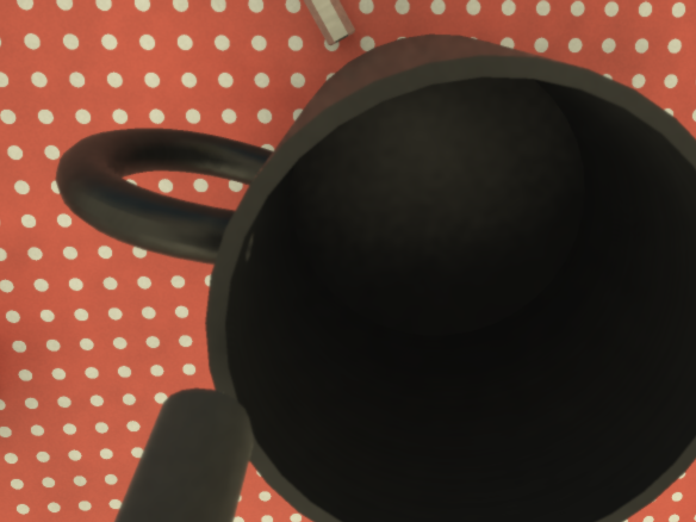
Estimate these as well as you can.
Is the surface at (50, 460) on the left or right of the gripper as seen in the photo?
left

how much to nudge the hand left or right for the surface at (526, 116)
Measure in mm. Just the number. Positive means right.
15

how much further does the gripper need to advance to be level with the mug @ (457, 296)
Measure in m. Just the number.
0.10

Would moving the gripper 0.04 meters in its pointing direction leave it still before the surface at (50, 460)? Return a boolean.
true

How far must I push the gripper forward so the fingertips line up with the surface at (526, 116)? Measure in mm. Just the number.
119

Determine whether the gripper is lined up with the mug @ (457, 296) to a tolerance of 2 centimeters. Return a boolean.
false

